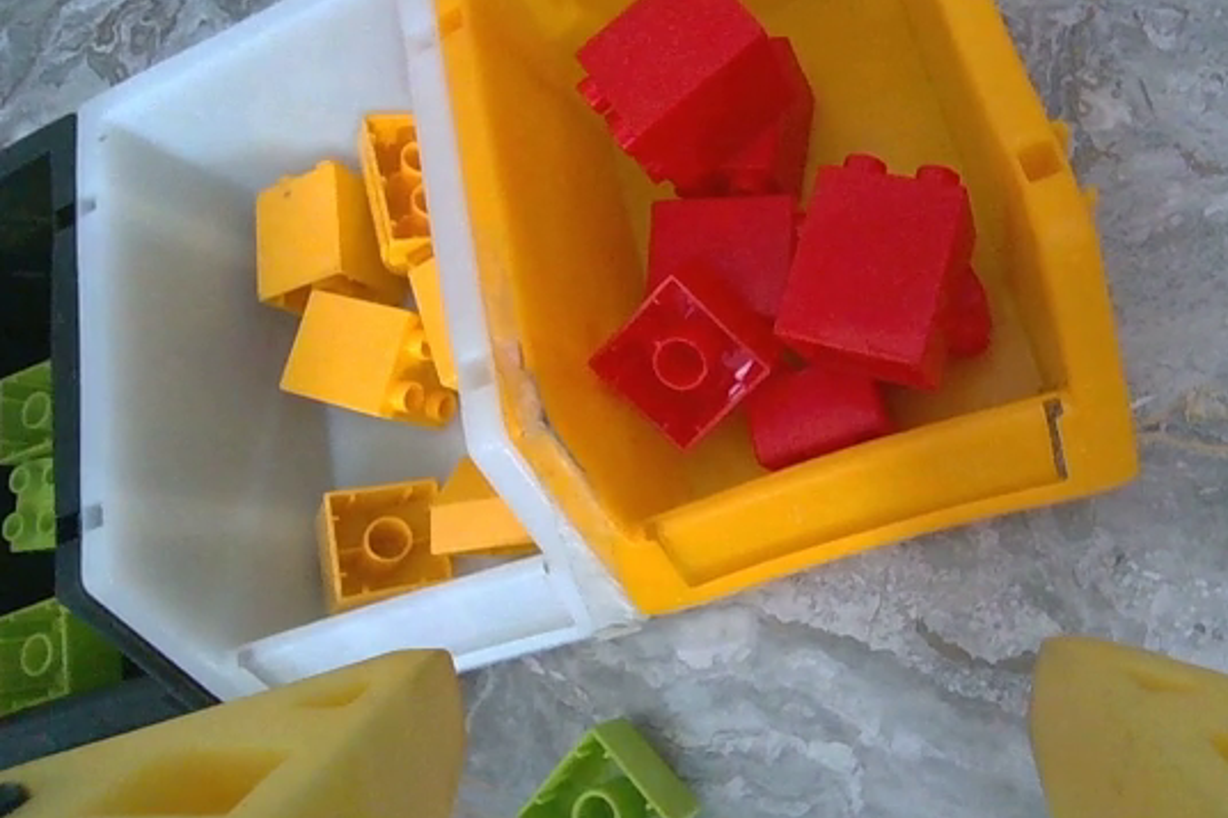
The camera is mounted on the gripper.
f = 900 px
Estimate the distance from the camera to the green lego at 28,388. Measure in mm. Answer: Looks like 321 millimetres.
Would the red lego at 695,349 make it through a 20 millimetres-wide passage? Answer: No.
